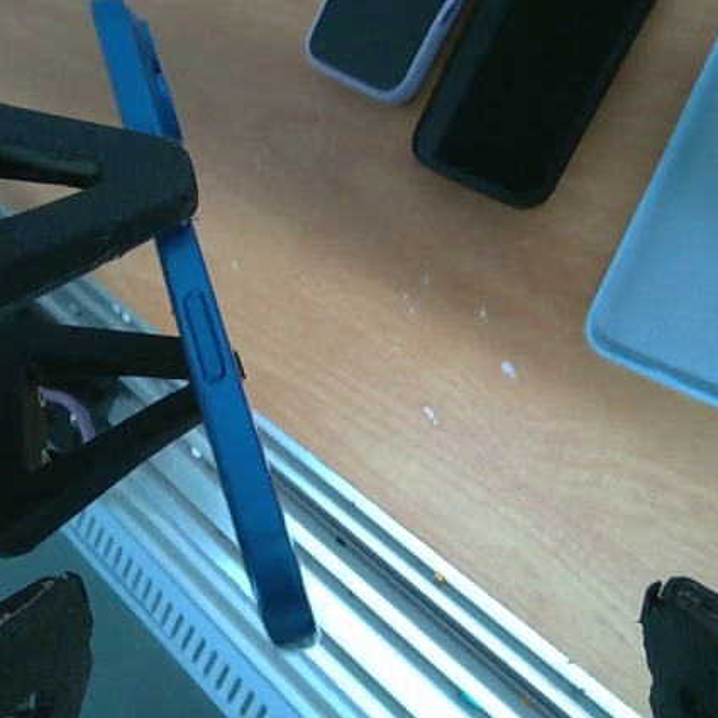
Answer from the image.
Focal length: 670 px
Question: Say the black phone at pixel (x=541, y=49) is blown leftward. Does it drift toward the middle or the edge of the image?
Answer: The middle.

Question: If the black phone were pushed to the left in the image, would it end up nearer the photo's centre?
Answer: Yes.

